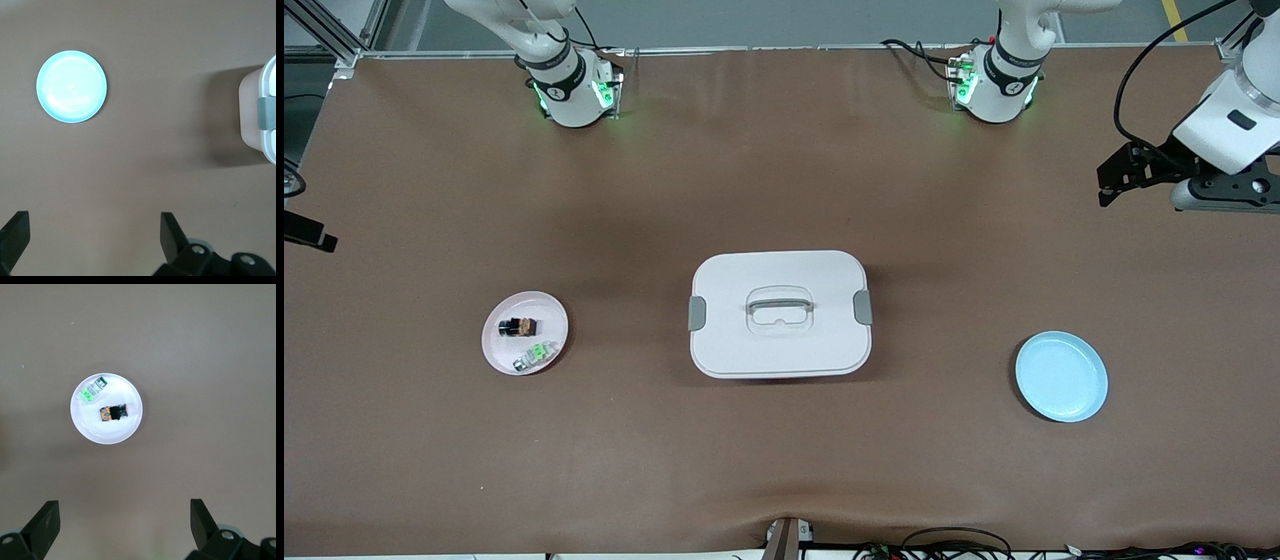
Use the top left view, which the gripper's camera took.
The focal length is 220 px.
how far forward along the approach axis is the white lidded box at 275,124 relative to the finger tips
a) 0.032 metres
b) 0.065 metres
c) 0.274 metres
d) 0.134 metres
c)

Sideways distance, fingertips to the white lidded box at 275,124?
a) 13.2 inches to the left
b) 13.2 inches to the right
b)

